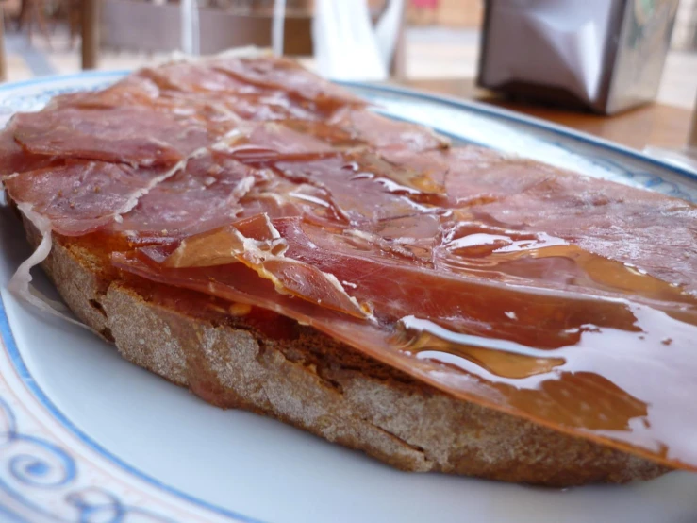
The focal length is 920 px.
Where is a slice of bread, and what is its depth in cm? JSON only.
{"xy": [317, 380], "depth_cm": 19.1}
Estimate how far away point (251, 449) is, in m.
0.192
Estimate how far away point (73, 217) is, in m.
0.211
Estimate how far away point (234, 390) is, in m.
0.199
